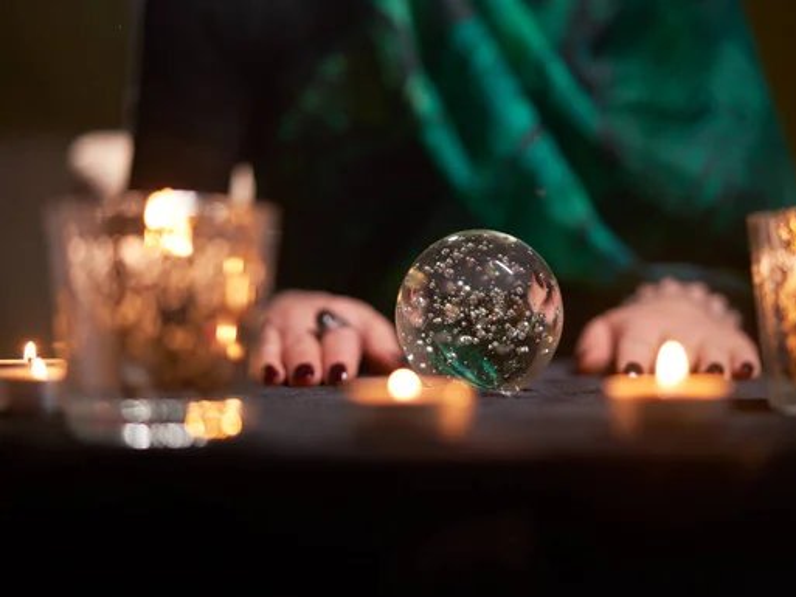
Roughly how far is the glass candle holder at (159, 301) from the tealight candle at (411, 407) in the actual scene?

Estimated: 9.1 cm.

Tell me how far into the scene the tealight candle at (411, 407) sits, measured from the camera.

52.2 cm.

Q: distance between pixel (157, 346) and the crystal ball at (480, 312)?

19.8 cm or so.

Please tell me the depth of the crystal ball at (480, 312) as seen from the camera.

Close to 70.2 cm.

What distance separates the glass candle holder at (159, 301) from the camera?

About 53.7 cm.

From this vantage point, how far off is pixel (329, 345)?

Estimated at 74.7 cm.

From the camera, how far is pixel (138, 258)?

Close to 53.9 cm.

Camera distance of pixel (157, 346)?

Somewhere near 53.5 cm.

